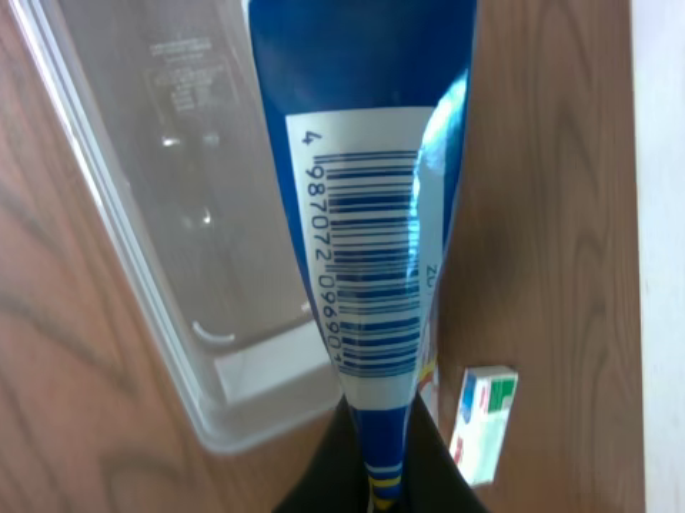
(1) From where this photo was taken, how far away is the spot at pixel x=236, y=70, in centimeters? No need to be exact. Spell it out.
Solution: thirty centimetres
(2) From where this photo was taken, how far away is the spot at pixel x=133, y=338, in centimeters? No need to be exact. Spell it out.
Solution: thirty-two centimetres
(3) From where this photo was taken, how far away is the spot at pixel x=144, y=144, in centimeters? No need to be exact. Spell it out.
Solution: twenty-nine centimetres
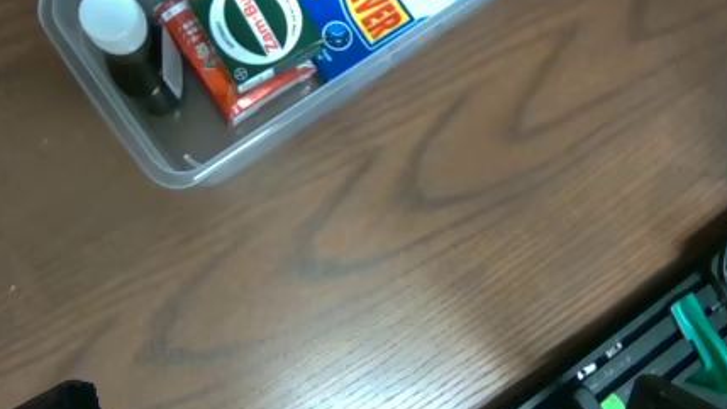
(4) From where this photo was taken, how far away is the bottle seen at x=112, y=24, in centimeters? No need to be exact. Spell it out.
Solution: twenty-seven centimetres
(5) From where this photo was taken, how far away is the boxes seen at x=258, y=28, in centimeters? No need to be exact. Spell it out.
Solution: thirty-four centimetres
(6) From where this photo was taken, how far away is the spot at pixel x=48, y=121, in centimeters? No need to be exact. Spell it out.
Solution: thirty-seven centimetres
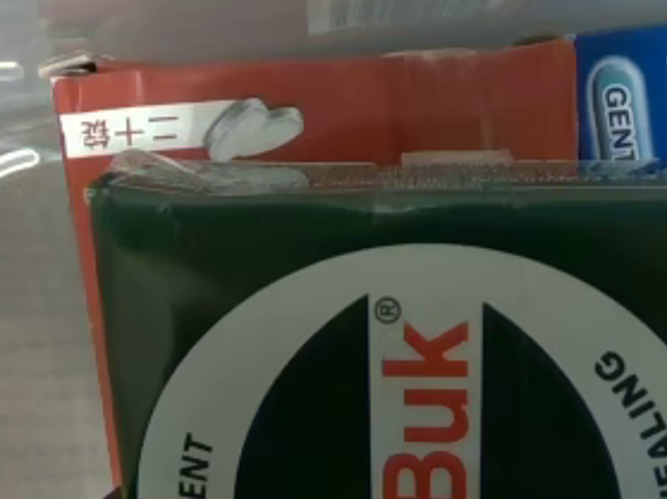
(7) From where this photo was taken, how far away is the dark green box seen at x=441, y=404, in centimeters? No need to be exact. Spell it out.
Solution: seven centimetres
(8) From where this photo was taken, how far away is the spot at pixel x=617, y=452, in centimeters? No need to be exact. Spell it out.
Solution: seven centimetres
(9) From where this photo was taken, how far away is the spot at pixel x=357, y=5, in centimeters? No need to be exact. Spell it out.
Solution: fourteen centimetres
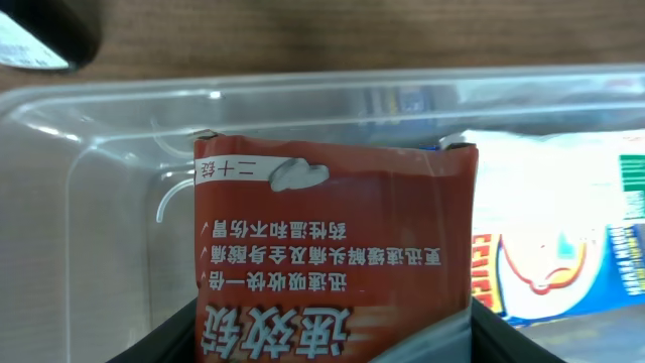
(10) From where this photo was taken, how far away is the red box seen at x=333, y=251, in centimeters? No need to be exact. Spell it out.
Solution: seven centimetres
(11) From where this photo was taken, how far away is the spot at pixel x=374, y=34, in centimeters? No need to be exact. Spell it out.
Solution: twenty-one centimetres
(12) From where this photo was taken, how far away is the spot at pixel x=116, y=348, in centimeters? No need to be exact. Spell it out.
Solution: seventeen centimetres
